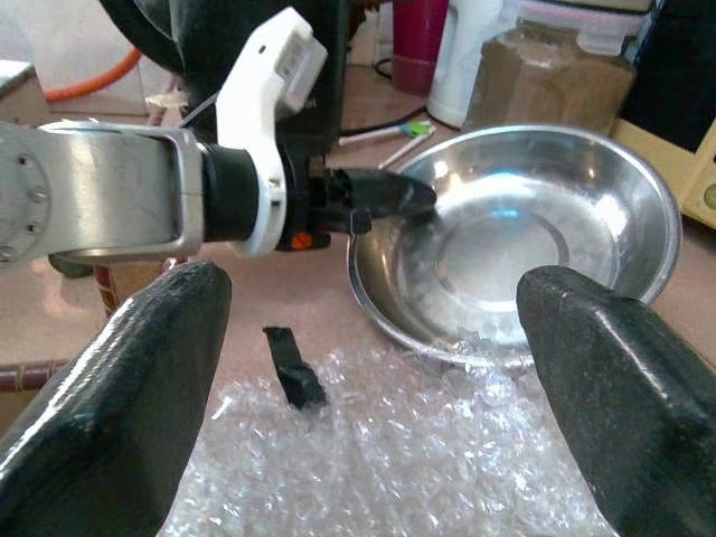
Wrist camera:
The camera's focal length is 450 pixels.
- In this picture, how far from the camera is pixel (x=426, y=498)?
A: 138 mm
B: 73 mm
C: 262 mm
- A
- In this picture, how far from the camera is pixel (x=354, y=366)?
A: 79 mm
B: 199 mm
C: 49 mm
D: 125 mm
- B
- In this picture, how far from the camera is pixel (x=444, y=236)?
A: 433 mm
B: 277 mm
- B
